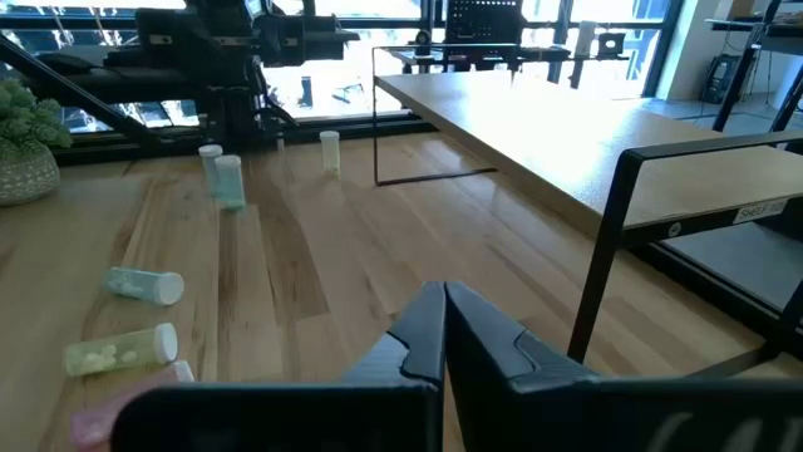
| the bottle at (134, 349) offset left or right of the fingertips | left: 20.5 centimeters |
| the bottle at (134, 349) forward offset from fingertips along the gripper's axis | 13.9 centimeters |
| Image-frame vertical shift to point the fingers at the bottle at (134, 349) | down |
